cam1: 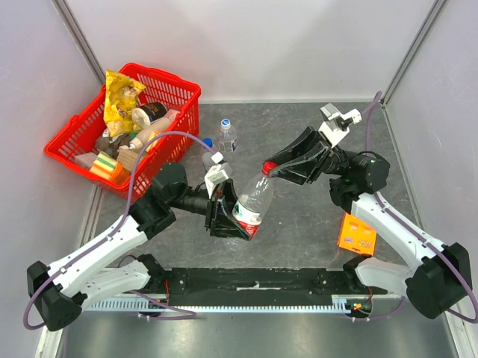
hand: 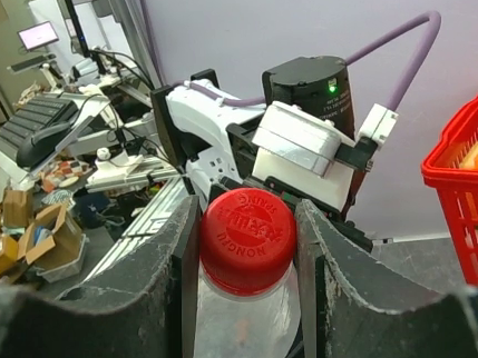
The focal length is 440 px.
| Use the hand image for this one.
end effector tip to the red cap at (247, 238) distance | 1.8 centimeters |
